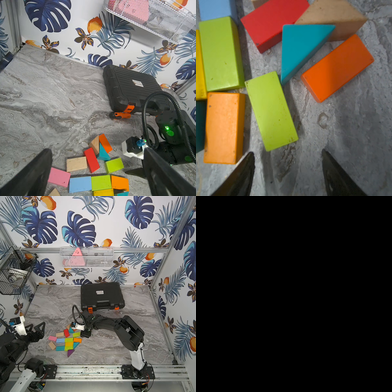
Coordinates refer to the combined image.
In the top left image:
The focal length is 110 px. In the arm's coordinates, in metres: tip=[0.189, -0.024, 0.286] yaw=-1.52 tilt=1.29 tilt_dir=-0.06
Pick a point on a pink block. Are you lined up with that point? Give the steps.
Pink block: pixel (59, 176)
Going straight down, the gripper lands at: (58, 192)
Gap right in the image ≈ -0.006 m
Gap up in the image ≈ 0.030 m
Image right, in the arm's axes = (cos(yaw), sin(yaw)) = (cos(-1.52), sin(-1.52)) = (0.051, -0.999)
Image up, in the arm's axes = (-sin(yaw), cos(yaw)) = (0.999, 0.051)
Move = gap right * image right + gap up * image up = -0.006 * (0.051, -0.999) + 0.030 * (0.999, 0.051) = (0.030, 0.008) m
Goal = tip + move = (0.189, -0.024) + (0.030, 0.008) = (0.219, -0.016) m
Distance to move = sqrt(0.030^2 + 0.008^2) = 0.031 m
Lined up (within 0.02 m)? 0.031 >= 0.02, so no
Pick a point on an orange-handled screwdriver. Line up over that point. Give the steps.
Orange-handled screwdriver: pixel (121, 115)
Going straight down, the gripper lands at: (58, 192)
Gap right in the image ≈ 0.207 m
Gap up in the image ≈ 0.250 m
Image right, in the arm's axes = (cos(yaw), sin(yaw)) = (cos(-1.52), sin(-1.52)) = (0.051, -0.999)
Image up, in the arm's axes = (-sin(yaw), cos(yaw)) = (0.999, 0.051)
Move = gap right * image right + gap up * image up = 0.207 * (0.051, -0.999) + 0.250 * (0.999, 0.051) = (0.260, -0.194) m
Goal = tip + move = (0.189, -0.024) + (0.260, -0.194) = (0.449, -0.218) m
Distance to move = sqrt(0.260^2 + (-0.194)^2) = 0.324 m
Already lined up (within 0.02 m)? 0.324 >= 0.02, so no
